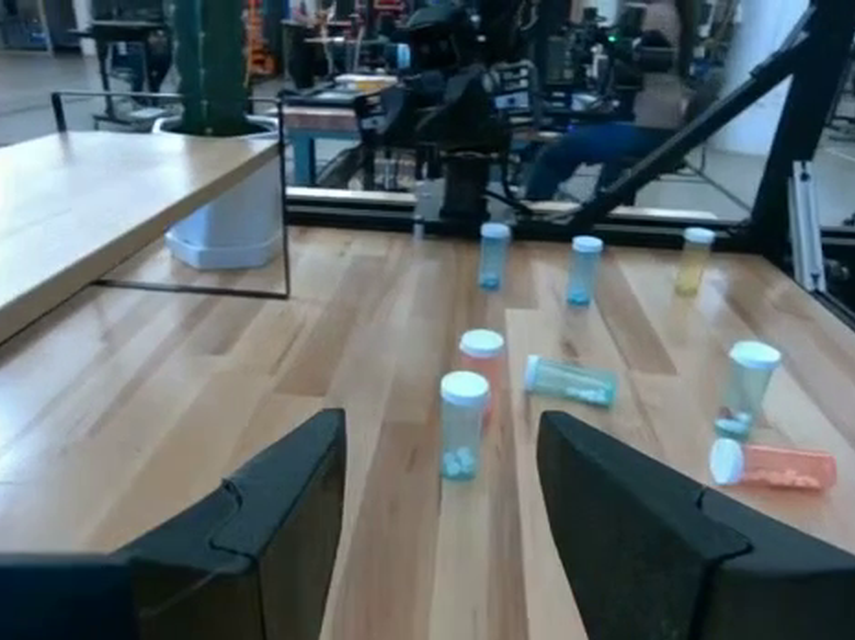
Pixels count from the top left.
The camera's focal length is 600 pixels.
Suppose two grippers wait at opposite side edges of the image. Which one, left or right, has the shorter reach to the pink bottle @ (745,466)? right
Pushing the pink bottle @ (745,466) from its right side in the image, would it travel toward the middle or the edge of the photo? the middle
